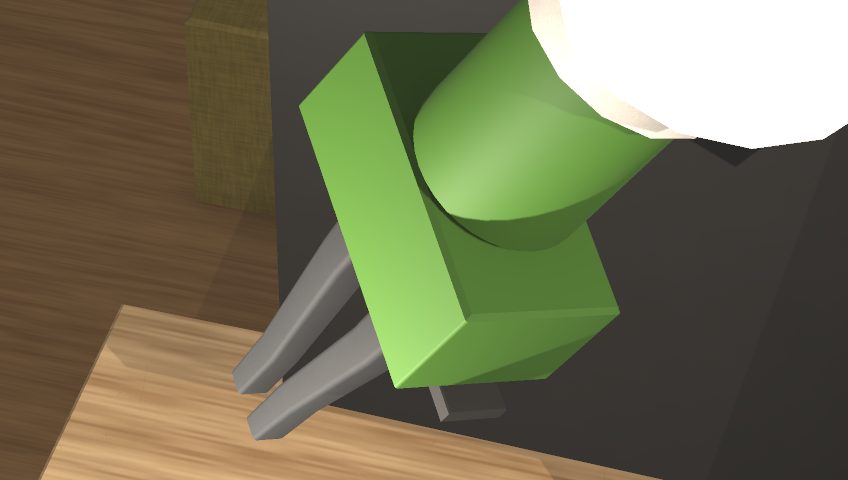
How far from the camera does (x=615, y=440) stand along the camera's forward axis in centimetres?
139.7

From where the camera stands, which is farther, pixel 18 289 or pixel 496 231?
pixel 18 289

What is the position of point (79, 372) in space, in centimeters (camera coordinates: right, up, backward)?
(-27.6, -10.6, -265.1)

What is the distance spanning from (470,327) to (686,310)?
360 mm

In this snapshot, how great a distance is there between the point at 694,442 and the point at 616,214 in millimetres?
128

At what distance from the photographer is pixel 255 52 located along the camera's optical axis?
2.65m

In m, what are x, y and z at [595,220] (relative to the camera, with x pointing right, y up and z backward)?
(0.068, 0.008, -1.311)

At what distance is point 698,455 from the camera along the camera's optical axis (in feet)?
4.55

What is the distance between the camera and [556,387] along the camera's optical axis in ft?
4.54

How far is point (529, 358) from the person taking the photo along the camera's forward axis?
102.2cm

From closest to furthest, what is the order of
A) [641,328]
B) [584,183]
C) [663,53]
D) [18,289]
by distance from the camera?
[663,53], [584,183], [641,328], [18,289]

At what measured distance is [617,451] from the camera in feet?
4.60

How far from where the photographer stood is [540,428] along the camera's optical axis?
140.5 centimetres

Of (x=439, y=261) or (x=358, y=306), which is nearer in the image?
(x=439, y=261)

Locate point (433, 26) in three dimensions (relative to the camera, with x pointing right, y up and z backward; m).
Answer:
(0.004, 0.082, -1.265)

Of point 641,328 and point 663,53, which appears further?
point 641,328

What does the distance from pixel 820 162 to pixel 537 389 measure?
19.2 cm

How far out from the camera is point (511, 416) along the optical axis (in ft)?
4.61

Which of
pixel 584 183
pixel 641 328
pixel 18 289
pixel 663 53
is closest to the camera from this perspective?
pixel 663 53

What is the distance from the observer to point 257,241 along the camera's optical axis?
9.048ft

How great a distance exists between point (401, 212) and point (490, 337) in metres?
0.05

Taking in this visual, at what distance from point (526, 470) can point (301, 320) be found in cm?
46.4

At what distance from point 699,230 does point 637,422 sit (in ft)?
0.39
